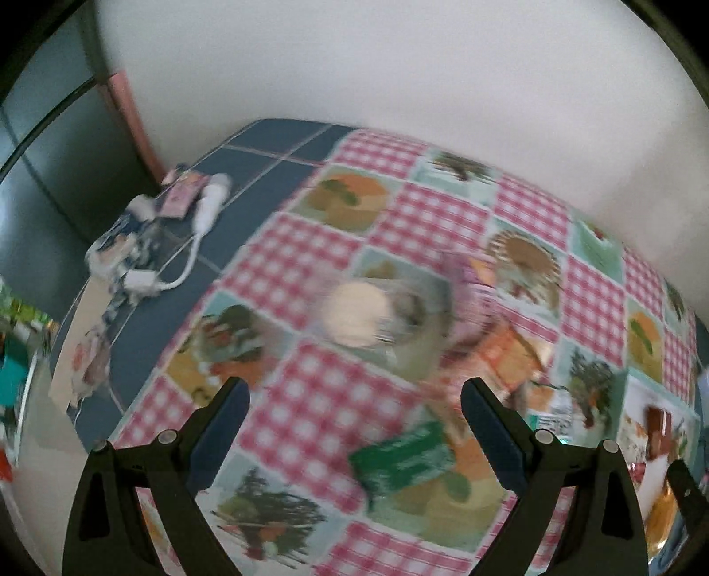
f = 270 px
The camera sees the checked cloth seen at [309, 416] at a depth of 21.4cm.
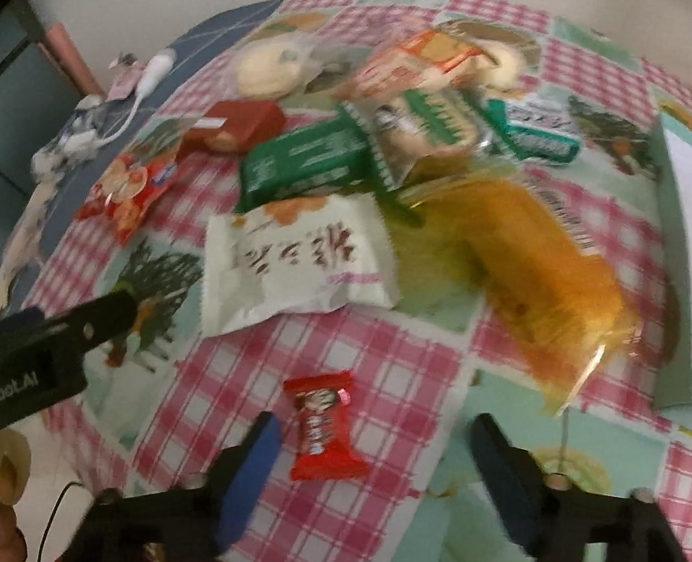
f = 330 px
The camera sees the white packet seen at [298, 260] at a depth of 13.1cm.
